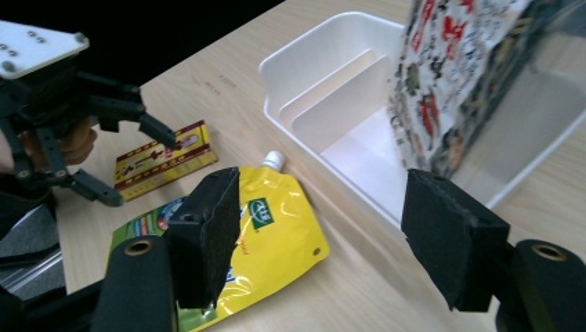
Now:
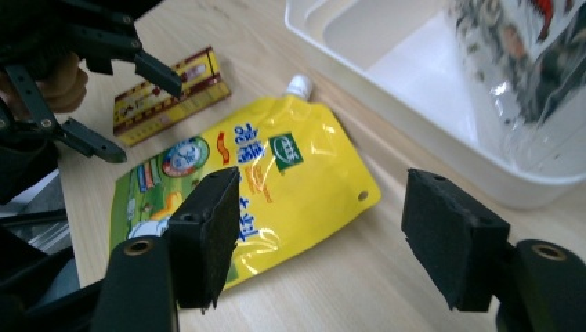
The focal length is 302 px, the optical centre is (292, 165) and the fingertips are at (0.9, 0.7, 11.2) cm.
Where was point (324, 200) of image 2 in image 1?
[288, 254]
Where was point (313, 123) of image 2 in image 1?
[282, 191]
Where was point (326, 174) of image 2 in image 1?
[291, 233]
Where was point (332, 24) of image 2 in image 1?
[298, 119]
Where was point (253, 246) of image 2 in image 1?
[231, 291]
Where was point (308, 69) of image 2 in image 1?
[282, 145]
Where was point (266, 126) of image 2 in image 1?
[245, 191]
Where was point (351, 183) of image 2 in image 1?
[309, 240]
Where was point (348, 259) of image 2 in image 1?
[306, 302]
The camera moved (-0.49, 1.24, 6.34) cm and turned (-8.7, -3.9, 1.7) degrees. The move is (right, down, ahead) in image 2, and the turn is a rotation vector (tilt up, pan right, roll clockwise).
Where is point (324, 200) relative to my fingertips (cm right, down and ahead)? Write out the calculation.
In image 1: (288, 254)
Lens distortion: small
With the camera's turn undone = (288, 254) rotated by (8.7, 3.9, -1.7) degrees = (310, 206)
Shift in x = 310 - 324 = -14 px
Pixels from centre = 310 - 292 = 18 px
Depth = (focal length * move right - pixels from centre * move ahead) / shift = (302 * (-0.49) - 18 * 6.34) / (-14) = (-147.98 - 114.12) / (-14) = -262.1 / (-14) = 18.7 cm
Right of the camera = (x - centre x) * depth / focal length = (324 - 292) * 18.7 / 302 = 2.0 cm
Down from the camera = (y - centre y) * depth / focal length = (200 - 165) * 18.7 / 302 = 2.2 cm
Offset = (right, down, depth) - fingertips = (2.0, 2.2, 18.7) - (0.9, 0.7, 11.2) = (1.1, 1.5, 7.5) cm
Would closing now pinch that exact spot? no
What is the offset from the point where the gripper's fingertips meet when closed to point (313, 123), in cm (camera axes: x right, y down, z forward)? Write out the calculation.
In image 1: (282, 191)
Lens distortion: small
With the camera's turn undone = (282, 191) rotated by (8.7, 3.9, -1.7) degrees = (303, 145)
Shift in y = 145 - 123 = 22 px
Pixels from centre = 145 - 165 = -20 px
Depth = (focal length * move down - pixels from centre * move ahead) / shift = (302 * 1.24 - (-20) * 6.34) / 22 = (374.48 - (-126.8)) / 22 = 501.28 / 22 = 22.8 cm
Right of the camera = (x - centre x) * depth / focal length = (313 - 292) * 22.8 / 302 = 1.6 cm
Down from the camera = (y - centre y) * depth / focal length = (123 - 165) * 22.8 / 302 = -3.2 cm
Offset = (right, down, depth) - fingertips = (1.6, -3.2, 22.8) - (0.9, 0.7, 11.2) = (0.7, -3.9, 11.6) cm
Would closing now pinch that exact spot? no
